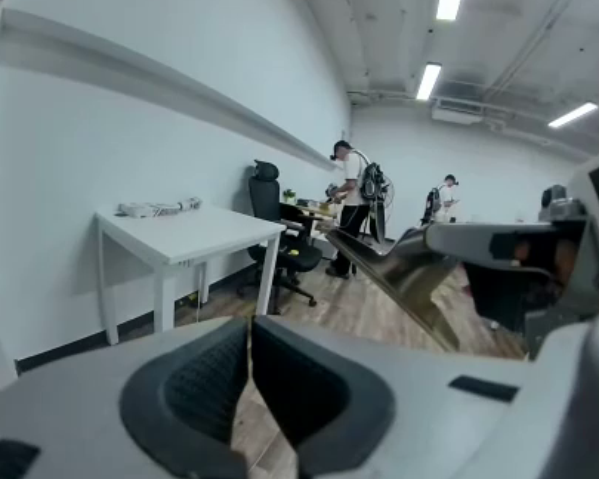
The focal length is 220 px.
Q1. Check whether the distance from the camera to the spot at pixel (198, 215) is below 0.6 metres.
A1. no

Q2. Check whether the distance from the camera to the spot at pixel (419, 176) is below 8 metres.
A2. yes

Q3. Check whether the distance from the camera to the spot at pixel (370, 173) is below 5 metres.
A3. yes

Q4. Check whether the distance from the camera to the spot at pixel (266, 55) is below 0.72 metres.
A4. no

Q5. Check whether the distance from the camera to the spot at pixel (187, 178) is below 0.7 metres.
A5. no

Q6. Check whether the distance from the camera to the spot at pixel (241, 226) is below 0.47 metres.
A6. no

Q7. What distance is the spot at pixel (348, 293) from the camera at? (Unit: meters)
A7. 2.44 metres

